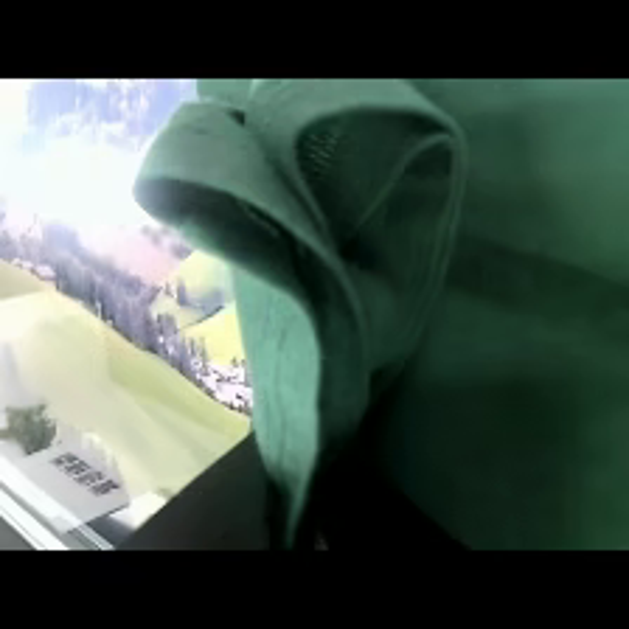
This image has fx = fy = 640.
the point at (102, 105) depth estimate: 0.376 m
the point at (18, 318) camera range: 0.522 m
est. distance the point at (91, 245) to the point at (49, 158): 0.066 m
